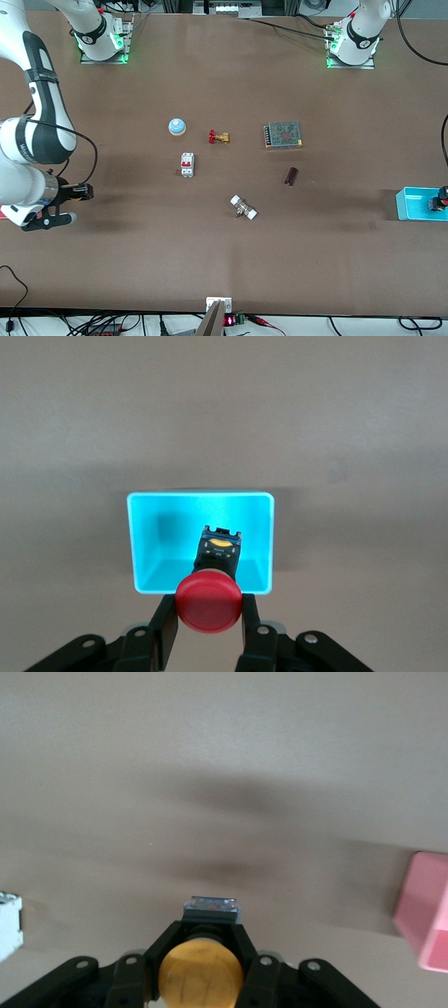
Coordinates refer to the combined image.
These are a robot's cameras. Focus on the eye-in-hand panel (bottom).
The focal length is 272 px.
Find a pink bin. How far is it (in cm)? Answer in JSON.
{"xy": [426, 910], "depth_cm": 26.8}
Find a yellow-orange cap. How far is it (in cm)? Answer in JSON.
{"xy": [200, 977], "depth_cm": 11.5}
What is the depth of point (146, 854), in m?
0.325
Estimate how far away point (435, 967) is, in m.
0.260
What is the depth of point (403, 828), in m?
0.296
